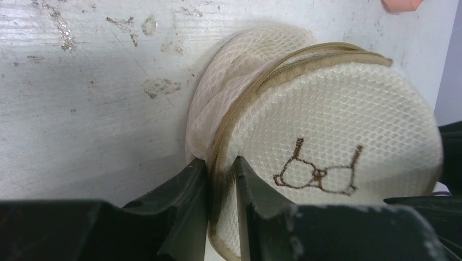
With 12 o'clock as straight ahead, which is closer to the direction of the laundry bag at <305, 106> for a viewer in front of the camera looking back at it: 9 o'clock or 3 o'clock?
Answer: 9 o'clock
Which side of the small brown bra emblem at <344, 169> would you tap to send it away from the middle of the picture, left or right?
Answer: left
